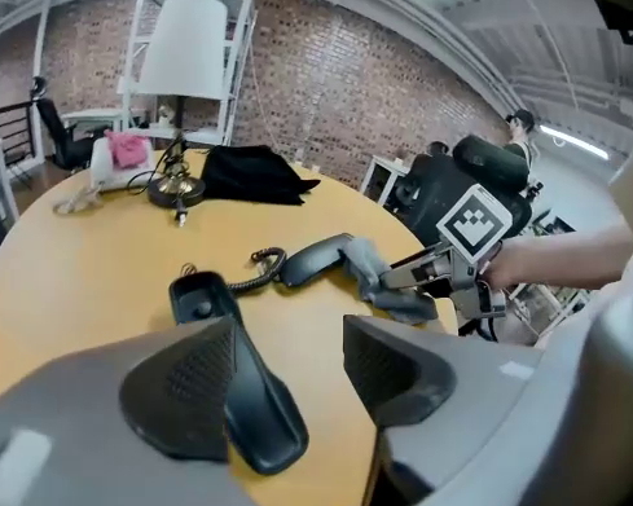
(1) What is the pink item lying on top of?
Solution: A white object, like a toaster
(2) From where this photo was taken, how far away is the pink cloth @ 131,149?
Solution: 30.8 centimetres, roughly.
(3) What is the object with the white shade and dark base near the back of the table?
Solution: A table lamp
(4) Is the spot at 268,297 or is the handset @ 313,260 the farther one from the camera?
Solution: My answer is the handset @ 313,260.
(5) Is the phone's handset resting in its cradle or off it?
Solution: Off the cradle
